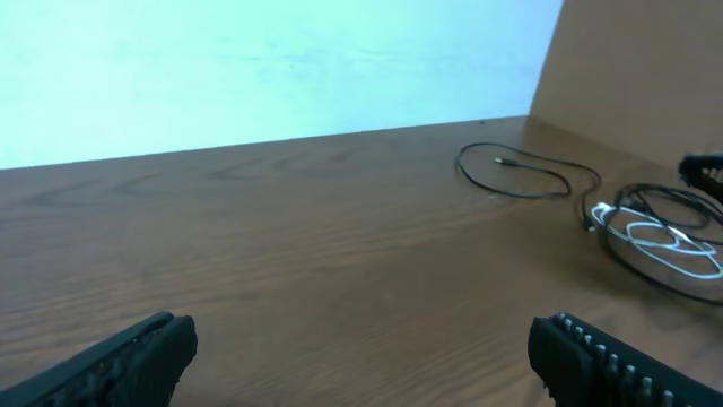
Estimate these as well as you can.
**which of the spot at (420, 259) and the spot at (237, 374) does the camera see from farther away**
the spot at (420, 259)

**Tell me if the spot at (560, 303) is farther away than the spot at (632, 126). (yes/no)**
no

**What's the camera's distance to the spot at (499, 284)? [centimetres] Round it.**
39 cm

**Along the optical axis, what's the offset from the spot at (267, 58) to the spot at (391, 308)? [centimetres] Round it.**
-23 cm

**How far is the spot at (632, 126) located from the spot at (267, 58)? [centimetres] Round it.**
81 cm

